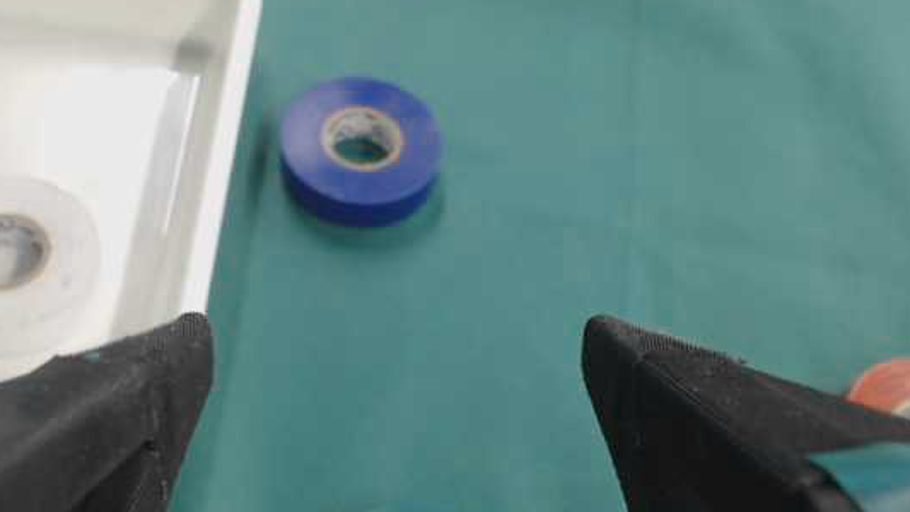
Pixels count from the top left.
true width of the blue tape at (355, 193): 7.2 cm
